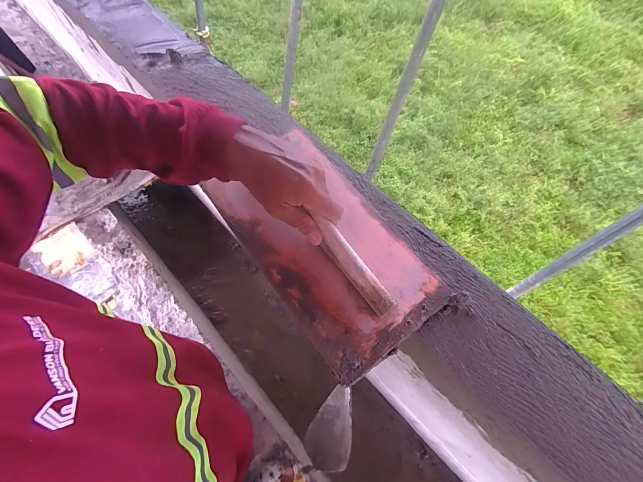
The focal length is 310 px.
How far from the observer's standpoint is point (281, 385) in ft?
3.126

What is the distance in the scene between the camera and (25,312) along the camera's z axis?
232mm

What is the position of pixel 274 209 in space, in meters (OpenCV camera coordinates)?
(-0.052, -0.035, 0.343)

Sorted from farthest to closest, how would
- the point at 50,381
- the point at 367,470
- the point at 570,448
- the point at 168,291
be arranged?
the point at 367,470 > the point at 168,291 > the point at 570,448 > the point at 50,381

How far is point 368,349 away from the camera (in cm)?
33.3

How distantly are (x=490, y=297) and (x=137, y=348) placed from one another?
1.335 feet

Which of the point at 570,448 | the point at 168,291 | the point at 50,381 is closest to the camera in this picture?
the point at 50,381

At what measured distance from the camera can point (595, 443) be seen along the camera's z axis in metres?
0.308

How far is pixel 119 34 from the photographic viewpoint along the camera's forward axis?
1.886ft

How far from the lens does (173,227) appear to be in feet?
3.807

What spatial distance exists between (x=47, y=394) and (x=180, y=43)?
23.13 inches

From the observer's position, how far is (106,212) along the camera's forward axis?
0.871m

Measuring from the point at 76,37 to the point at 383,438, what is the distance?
54.89 inches

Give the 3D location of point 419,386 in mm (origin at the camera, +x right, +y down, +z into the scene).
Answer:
(155, 231, 489)

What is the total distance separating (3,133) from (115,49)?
410mm

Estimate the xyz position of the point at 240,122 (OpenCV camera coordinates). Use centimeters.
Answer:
(-8.7, -12.8, 33.3)

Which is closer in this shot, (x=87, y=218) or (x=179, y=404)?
(x=179, y=404)

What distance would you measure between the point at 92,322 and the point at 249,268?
2.667 ft

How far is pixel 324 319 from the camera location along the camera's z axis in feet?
1.127

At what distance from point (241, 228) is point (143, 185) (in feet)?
2.271

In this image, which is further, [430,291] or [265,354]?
[265,354]

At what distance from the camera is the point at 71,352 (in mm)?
244

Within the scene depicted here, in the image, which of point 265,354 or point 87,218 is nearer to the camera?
point 87,218
